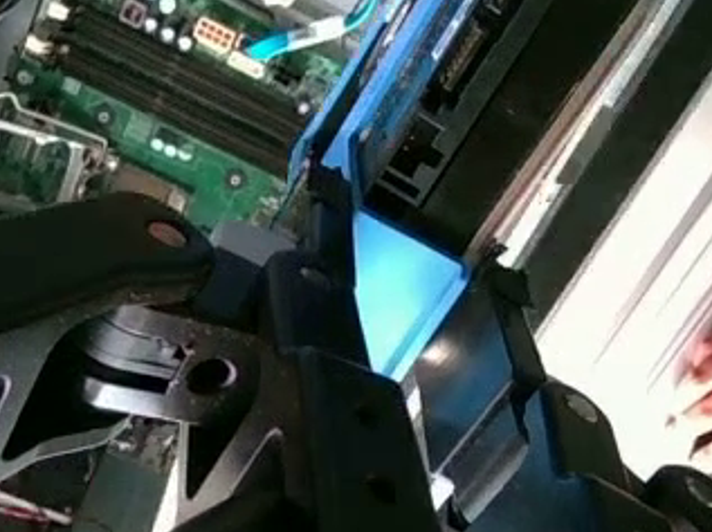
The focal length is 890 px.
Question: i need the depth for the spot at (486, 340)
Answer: about 14.0cm

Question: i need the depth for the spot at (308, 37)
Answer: about 41.1cm

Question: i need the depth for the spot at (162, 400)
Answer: about 10.8cm

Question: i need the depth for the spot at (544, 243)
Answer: about 32.9cm

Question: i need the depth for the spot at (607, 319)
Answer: about 53.5cm

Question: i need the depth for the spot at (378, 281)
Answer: about 15.0cm

